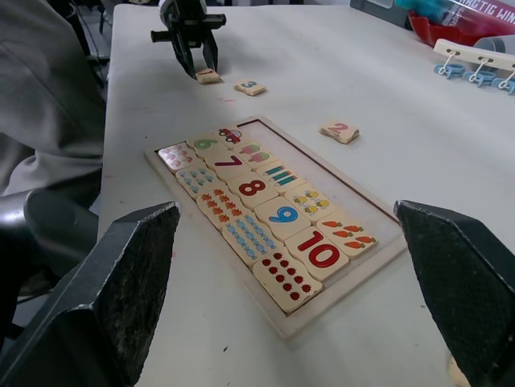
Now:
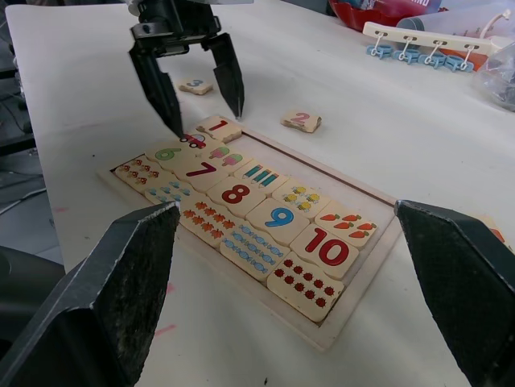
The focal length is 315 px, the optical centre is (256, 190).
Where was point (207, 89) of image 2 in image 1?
[258, 91]
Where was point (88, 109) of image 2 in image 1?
[153, 97]
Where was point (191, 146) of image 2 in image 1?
[227, 140]
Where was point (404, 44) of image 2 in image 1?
[478, 65]
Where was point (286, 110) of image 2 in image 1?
[328, 119]
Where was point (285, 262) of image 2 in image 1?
[275, 254]
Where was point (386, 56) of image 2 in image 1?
[455, 76]
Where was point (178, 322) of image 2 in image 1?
[169, 283]
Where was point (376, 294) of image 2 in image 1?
[353, 302]
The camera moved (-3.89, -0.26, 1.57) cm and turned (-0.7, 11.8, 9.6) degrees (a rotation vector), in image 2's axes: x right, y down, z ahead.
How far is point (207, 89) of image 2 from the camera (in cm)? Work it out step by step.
Same point in image 1: (258, 91)
Lens distortion: small
With the camera's turn undone = (258, 91) rotated by (0.7, -11.8, -9.6) degrees = (175, 91)
Parallax in x = 175 - 207 = -32 px
Pixels from centre = 175 - 256 = -81 px
Depth = (focal length × move right - pixels from centre × move ahead) / parallax = (315 × (-3.89) - (-81) × 1.57) / (-32) = (-1225.35 - (-127.17)) / (-32) = -1098.18 / (-32) = 34.3 cm
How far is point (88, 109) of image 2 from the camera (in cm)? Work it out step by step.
Same point in image 1: (153, 97)
Lens distortion: small
With the camera's turn undone = (153, 97) rotated by (0.7, -11.8, -9.6) degrees = (58, 109)
Parallax in x = 58 - 88 = -30 px
Pixels from centre = 58 - 256 = -198 px
Depth = (focal length × move right - pixels from centre × move ahead) / parallax = (315 × (-3.89) - (-198) × 1.57) / (-30) = (-1225.35 - (-310.86)) / (-30) = -914.49 / (-30) = 30.5 cm
